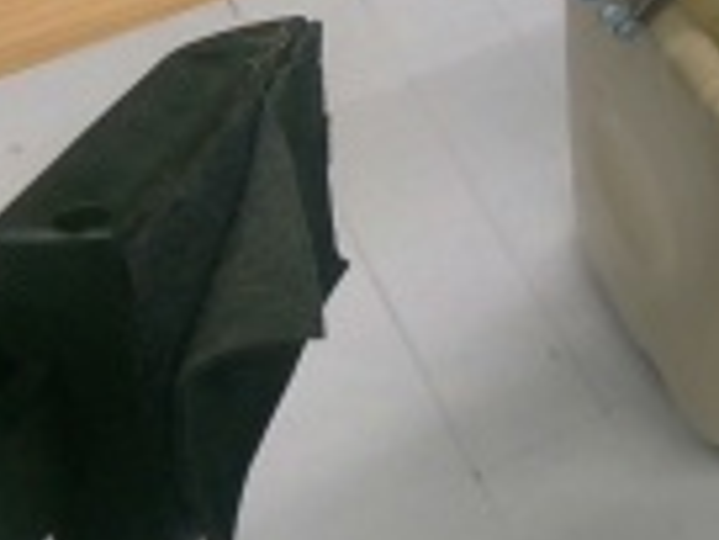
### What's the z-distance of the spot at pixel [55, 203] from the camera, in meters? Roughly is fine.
approx. 0.08 meters

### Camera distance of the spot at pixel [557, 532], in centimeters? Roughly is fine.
approx. 23 centimeters

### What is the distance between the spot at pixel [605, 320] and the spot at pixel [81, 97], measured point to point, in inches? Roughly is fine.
approx. 6 inches

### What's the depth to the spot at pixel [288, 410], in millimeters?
approx. 256 millimeters

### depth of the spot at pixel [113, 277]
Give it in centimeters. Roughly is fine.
approx. 8 centimeters

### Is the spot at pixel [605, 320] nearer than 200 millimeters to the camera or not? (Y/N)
N

